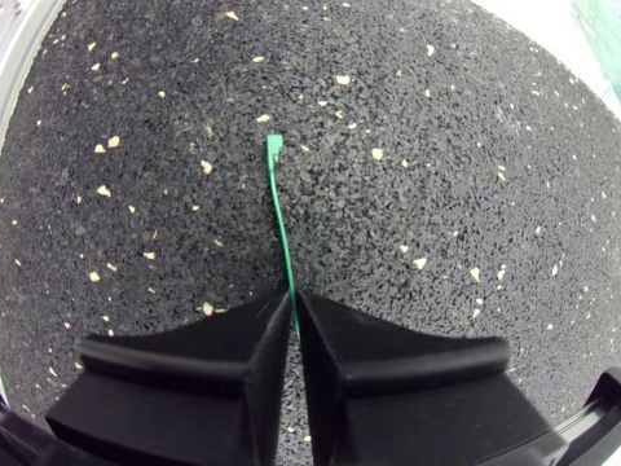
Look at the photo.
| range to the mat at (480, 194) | 0.123 m |
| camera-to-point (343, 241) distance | 0.117 m |
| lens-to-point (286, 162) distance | 0.114 m |
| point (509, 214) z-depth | 0.125 m |
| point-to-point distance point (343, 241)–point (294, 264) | 0.022 m |
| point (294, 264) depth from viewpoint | 0.115 m |
